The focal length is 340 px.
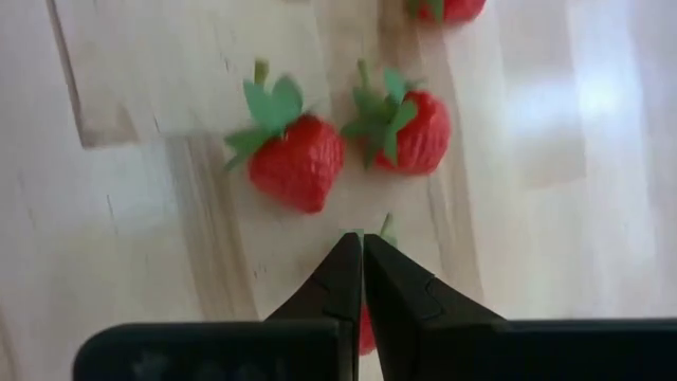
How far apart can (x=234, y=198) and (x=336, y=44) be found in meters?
0.07

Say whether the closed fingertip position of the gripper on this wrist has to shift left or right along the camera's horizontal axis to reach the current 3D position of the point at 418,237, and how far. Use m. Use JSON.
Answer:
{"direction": "right", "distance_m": 0.025}

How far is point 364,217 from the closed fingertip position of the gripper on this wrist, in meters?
0.03

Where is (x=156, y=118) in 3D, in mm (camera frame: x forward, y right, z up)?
(119, -63, 25)

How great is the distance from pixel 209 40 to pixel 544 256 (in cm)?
18.5

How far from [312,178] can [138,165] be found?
0.06m

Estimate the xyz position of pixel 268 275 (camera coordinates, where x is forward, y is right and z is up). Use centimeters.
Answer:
(13.3, -2.7, -3.3)

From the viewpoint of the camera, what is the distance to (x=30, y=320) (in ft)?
0.36

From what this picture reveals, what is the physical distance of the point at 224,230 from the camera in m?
0.13

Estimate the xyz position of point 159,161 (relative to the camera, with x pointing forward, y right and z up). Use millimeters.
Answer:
(119, -62, 10)

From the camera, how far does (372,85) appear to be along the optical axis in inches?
5.62

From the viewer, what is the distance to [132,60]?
11.7cm

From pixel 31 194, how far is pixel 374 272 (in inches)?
4.35

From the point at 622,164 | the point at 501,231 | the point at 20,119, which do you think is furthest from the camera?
the point at 622,164

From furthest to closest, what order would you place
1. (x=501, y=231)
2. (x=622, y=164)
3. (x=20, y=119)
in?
1. (x=622, y=164)
2. (x=501, y=231)
3. (x=20, y=119)

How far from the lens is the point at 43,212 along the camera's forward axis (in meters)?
0.11

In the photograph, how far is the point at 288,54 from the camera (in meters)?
0.13

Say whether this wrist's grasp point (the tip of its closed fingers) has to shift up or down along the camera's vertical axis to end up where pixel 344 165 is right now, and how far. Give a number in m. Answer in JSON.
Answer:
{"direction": "up", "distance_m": 0.028}

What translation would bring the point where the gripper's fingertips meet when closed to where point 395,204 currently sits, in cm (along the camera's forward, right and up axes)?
(3.7, 1.4, 1.2)

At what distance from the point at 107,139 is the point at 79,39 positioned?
0.111 feet

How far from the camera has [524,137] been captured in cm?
16.6

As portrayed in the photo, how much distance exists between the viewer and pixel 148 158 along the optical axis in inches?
4.64

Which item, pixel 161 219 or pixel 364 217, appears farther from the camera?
pixel 364 217

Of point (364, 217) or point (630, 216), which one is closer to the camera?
point (364, 217)

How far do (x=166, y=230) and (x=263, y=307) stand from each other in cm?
4.6

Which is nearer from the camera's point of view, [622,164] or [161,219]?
[161,219]

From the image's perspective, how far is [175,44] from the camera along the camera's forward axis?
121 mm
